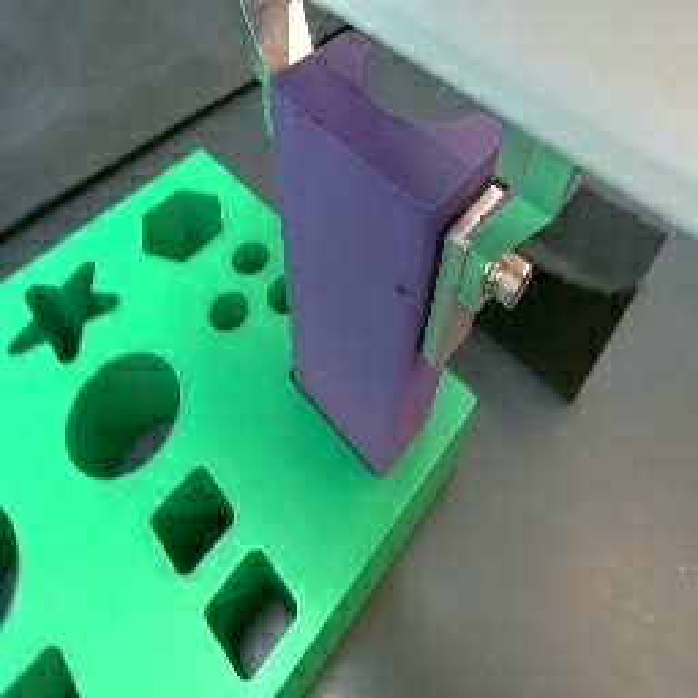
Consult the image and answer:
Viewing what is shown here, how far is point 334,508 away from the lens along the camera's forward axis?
0.181 meters

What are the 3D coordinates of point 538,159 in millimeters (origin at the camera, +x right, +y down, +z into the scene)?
(41, -30, 88)

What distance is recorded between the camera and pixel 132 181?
1.194 feet

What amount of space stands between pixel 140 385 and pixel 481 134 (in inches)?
7.82

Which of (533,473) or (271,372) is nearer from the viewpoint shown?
(271,372)

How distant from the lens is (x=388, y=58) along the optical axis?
454mm

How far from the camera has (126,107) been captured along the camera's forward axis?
14.60 inches

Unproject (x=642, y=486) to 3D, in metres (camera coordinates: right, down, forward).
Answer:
(0.166, 0.056, 0.233)

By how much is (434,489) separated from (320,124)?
153 millimetres

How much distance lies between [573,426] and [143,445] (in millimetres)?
253

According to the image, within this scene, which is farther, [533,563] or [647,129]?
[533,563]

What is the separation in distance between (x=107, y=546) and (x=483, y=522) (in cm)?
18.0

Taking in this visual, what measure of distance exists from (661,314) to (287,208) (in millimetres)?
276

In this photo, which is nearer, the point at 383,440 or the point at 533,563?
the point at 383,440

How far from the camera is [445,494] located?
0.767 feet

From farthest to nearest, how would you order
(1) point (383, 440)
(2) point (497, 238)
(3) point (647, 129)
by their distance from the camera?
(1) point (383, 440)
(2) point (497, 238)
(3) point (647, 129)

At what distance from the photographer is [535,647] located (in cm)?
19.9

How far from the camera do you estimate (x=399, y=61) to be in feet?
1.486

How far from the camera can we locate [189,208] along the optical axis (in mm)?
292

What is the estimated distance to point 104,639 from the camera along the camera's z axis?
0.520 ft

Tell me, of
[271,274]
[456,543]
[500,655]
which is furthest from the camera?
[271,274]

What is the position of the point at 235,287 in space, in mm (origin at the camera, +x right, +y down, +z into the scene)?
(-59, -27, 240)

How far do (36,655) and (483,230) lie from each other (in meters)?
0.189
